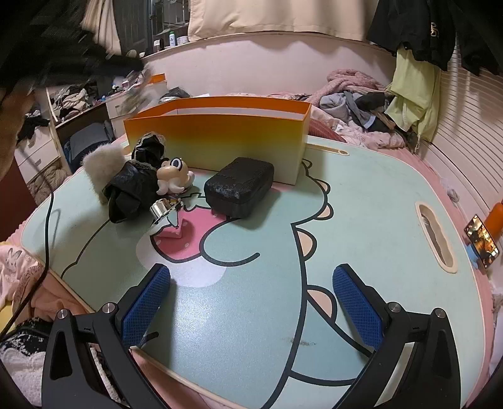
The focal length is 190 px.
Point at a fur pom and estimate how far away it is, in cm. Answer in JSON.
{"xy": [103, 165], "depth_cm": 14.2}
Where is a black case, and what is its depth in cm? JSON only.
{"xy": [239, 185], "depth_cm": 14.2}
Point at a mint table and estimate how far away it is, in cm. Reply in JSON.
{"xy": [361, 204], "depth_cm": 16.7}
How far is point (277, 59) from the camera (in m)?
1.042
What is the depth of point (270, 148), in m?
0.169
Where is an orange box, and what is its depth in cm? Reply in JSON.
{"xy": [220, 138], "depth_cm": 17.6}
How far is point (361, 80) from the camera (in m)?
0.842
